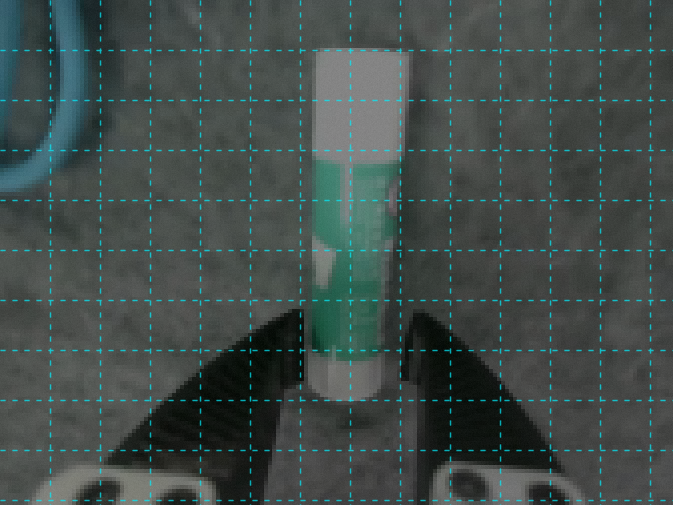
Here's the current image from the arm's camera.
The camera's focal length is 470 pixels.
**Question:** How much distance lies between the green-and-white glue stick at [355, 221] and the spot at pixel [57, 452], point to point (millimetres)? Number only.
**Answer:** 117

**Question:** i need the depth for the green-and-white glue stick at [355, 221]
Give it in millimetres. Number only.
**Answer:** 101

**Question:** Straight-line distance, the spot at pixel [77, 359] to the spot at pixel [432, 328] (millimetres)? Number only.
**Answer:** 97

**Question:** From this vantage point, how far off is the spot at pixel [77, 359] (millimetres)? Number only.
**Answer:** 131

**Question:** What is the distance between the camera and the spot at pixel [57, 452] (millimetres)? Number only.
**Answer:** 140

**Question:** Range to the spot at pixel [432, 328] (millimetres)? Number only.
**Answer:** 121

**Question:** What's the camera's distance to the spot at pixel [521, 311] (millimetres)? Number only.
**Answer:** 132

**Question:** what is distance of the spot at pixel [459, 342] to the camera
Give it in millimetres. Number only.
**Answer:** 117

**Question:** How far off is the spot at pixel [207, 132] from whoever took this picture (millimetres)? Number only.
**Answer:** 115

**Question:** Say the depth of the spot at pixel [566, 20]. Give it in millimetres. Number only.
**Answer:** 110

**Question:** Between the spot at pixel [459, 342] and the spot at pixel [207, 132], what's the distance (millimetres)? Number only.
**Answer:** 80

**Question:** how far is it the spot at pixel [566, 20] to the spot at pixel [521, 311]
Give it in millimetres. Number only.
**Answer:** 74

